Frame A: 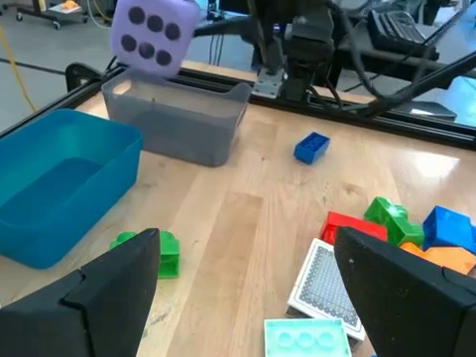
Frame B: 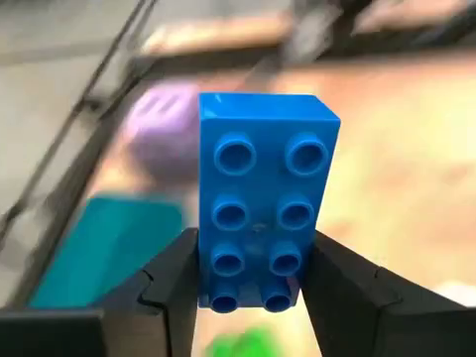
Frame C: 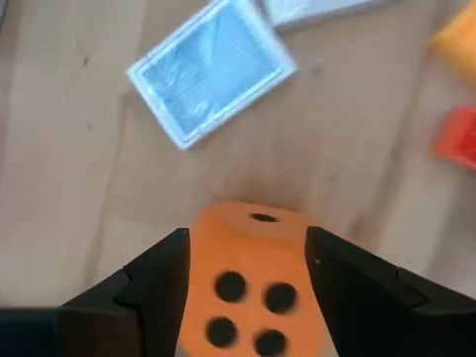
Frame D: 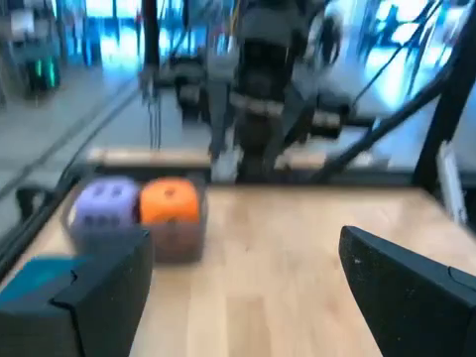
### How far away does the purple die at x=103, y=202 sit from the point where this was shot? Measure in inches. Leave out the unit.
17.1

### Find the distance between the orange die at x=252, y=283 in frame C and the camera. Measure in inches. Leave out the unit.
6.2

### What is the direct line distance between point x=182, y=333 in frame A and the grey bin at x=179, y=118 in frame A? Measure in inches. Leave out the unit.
10.3

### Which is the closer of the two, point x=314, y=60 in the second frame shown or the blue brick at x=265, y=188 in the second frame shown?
blue brick at x=265, y=188 in the second frame shown

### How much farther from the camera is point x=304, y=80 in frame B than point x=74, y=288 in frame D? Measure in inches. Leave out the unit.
16.9

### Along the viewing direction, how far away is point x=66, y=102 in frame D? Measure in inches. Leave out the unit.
158.5

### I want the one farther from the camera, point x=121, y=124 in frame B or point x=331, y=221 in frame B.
point x=121, y=124 in frame B

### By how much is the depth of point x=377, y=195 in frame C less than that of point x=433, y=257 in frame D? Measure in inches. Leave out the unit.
11.1

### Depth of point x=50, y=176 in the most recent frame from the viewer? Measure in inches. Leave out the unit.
92.2

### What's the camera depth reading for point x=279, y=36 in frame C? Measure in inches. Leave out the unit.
8.2

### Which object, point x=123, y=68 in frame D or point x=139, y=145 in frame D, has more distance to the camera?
point x=123, y=68 in frame D

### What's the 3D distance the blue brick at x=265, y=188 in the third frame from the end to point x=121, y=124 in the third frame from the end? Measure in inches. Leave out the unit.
18.9

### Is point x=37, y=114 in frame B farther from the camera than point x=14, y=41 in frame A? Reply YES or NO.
NO

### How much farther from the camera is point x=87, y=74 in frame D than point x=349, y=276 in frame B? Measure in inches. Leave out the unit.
197.0

